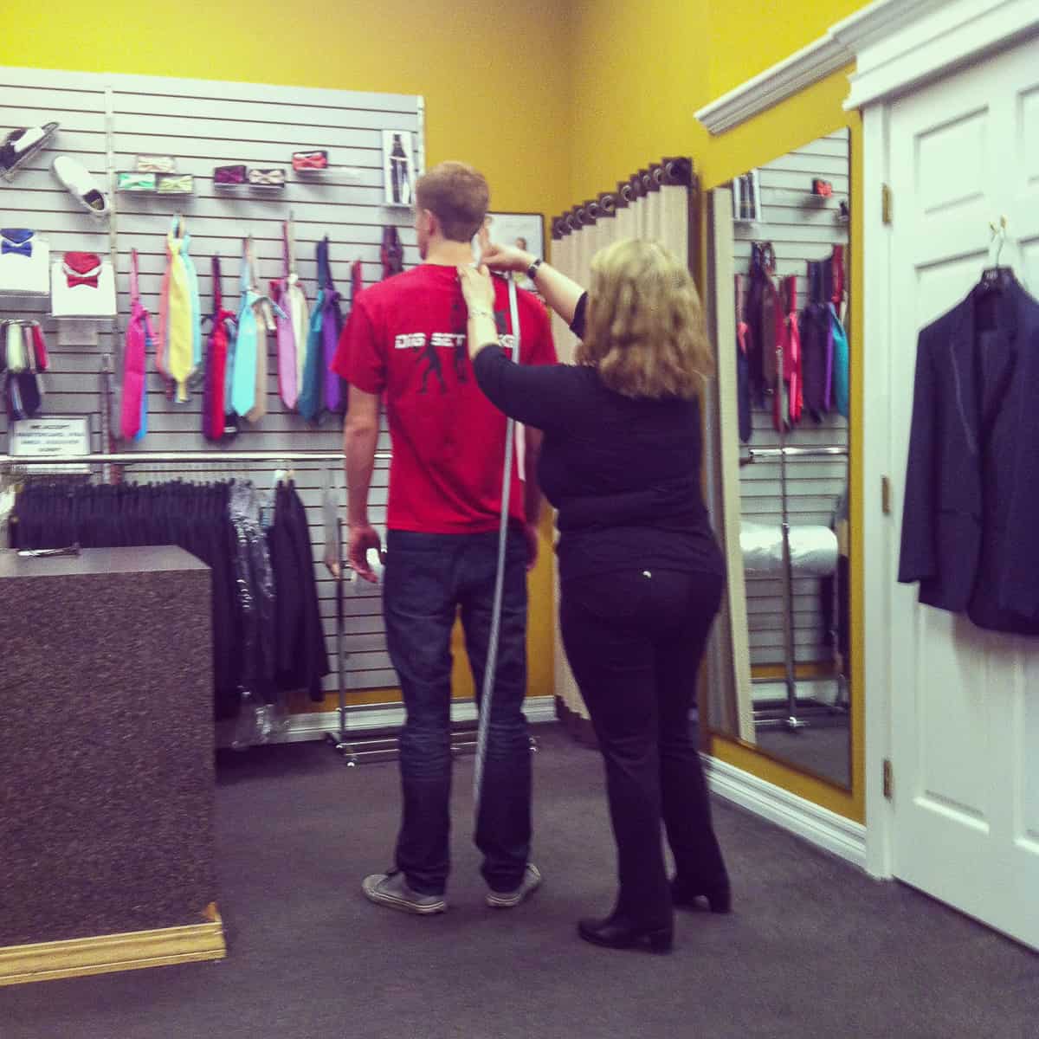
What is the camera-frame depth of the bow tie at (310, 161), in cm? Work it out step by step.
Edge pixels: (291, 163), (329, 160)
True span across the line of sight: about 15.6 cm
Span in pixels = sqrt((329 - 291)^2 + (163 - 160)^2) = 38 px
Focal length: about 1200 px
Depth = focal length * true span / span in pixels = 1200 * 15.6 / 38 = 492.6 cm
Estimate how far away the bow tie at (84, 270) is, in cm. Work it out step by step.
Edge pixels: (62, 269), (102, 269)
True span across the line of sight: about 14.9 cm
Span in pixels = 102 - 62 = 40 px
Depth = focal length * true span / span in pixels = 1200 * 14.9 / 40 = 447.0 cm
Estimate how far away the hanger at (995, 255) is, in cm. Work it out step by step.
Edge pixels: (1004, 216), (992, 284)
True span across the line of sight: about 15.7 cm
Span in pixels = sqrt((1004 - 992)^2 + (284 - 216)^2) = 69 px
Depth = focal length * true span / span in pixels = 1200 * 15.7 / 69 = 273.0 cm
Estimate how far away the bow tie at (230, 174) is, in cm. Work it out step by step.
Edge pixels: (212, 177), (246, 174)
True span across the line of sight: about 13.7 cm
Span in pixels = sqrt((246 - 212)^2 + (177 - 174)^2) = 34 px
Depth = focal length * true span / span in pixels = 1200 * 13.7 / 34 = 483.5 cm
